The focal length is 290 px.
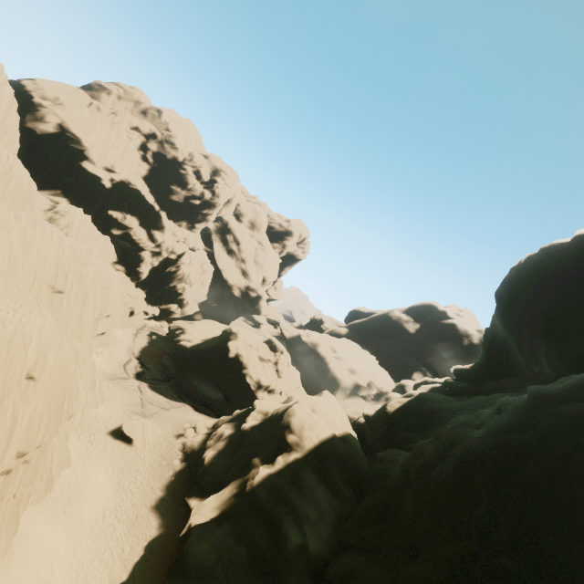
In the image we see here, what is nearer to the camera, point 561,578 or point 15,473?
point 561,578

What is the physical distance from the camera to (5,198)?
103ft

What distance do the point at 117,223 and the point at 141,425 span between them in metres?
40.5

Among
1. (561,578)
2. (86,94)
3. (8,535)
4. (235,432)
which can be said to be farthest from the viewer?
(86,94)

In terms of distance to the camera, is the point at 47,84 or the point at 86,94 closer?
the point at 47,84

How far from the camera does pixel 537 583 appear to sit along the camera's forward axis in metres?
11.1

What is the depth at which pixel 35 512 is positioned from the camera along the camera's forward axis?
17750 millimetres

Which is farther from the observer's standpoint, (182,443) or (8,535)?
(182,443)

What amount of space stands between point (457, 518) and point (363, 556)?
8443 millimetres

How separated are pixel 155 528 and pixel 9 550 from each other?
900cm

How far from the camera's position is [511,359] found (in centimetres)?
3975

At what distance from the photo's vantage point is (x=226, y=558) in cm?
1822

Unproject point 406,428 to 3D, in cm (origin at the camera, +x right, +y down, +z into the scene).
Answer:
(1291, 1537, 3291)

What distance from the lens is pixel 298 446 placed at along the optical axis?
26094 mm

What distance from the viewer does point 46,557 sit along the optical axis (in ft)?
53.3

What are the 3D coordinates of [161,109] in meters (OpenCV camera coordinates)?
(-28.50, -39.63, 63.56)

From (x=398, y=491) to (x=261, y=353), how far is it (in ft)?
96.3

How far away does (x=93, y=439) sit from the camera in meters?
26.2

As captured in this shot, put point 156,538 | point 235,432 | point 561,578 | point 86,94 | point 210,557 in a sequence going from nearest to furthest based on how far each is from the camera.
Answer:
point 561,578 < point 210,557 < point 156,538 < point 235,432 < point 86,94

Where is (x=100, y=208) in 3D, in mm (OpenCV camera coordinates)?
(-34944, -15262, 53375)

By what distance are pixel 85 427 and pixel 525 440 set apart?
32.9 m

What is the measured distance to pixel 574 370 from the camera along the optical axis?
27531 mm

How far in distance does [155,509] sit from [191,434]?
9.20 metres
